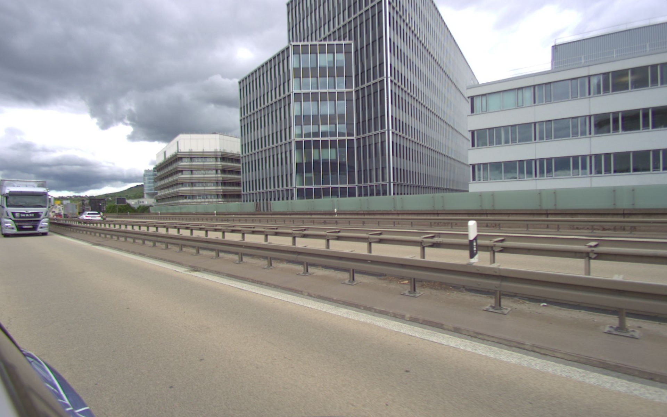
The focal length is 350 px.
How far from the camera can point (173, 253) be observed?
1219 centimetres

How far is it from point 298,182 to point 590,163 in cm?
4280

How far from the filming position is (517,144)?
36154 millimetres

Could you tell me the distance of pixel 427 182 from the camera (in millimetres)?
73683

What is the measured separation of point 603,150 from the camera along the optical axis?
32.3m

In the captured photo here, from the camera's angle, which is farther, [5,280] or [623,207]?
[623,207]

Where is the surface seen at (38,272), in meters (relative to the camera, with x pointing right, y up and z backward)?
(-7.70, -1.70, -9.20)

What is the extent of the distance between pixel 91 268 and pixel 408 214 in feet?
59.4

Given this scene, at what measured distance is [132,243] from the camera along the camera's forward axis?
630 inches

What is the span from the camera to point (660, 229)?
583 inches

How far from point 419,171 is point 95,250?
203ft

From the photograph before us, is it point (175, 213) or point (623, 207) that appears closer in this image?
point (623, 207)

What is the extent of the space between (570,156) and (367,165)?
31570 millimetres

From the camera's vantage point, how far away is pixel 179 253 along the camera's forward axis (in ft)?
39.4

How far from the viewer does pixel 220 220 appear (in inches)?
1558

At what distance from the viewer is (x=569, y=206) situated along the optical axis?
56.0 ft

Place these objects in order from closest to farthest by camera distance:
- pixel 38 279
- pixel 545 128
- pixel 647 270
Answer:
pixel 647 270
pixel 38 279
pixel 545 128

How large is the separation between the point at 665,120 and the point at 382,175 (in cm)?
3418

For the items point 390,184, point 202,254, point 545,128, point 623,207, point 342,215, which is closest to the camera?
point 202,254

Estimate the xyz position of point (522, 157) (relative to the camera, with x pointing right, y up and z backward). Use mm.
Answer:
(20030, 5017, -35756)

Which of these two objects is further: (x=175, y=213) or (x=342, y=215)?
(x=175, y=213)

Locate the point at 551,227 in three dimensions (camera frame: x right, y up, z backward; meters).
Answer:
(11.32, -1.00, -17.61)

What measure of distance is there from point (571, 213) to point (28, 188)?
115ft
